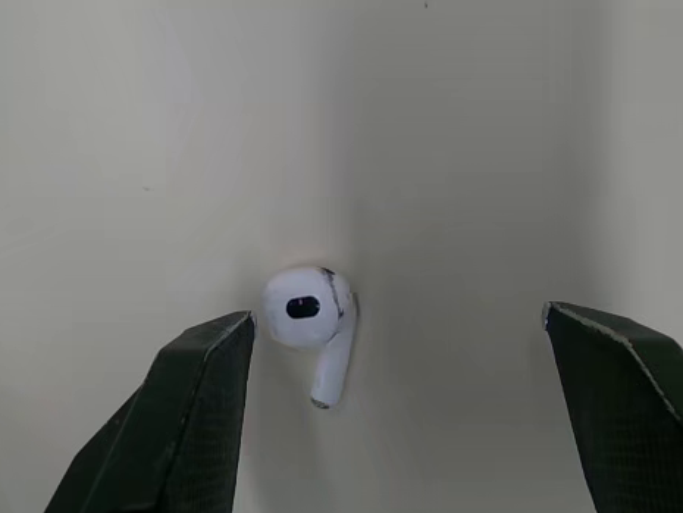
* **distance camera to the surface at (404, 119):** 4.1 in
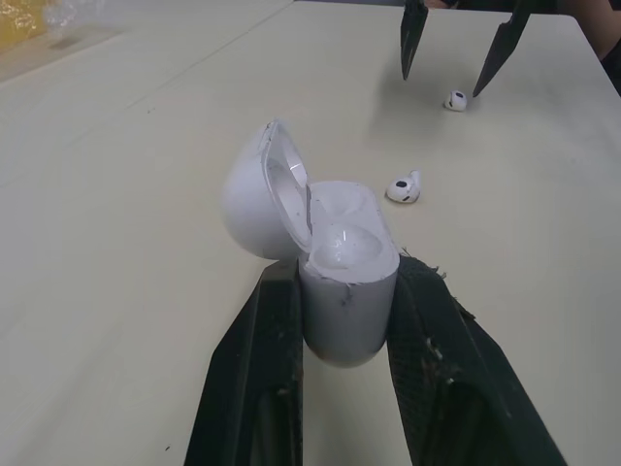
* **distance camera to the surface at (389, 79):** 13.5 in
